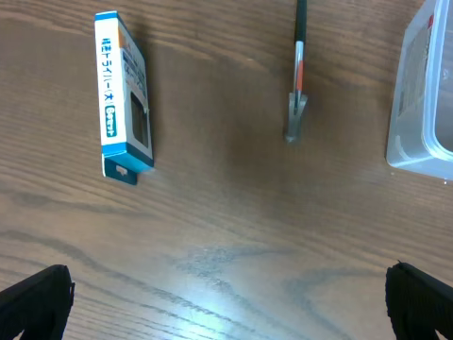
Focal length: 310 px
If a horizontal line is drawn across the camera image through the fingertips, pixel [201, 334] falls below it.
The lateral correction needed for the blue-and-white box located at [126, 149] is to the left.
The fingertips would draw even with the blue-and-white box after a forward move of 16.1 centimeters.
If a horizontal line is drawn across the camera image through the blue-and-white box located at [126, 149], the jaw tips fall below it.
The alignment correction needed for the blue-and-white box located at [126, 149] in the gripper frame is 8.8 centimeters to the left and 2.3 centimeters down.
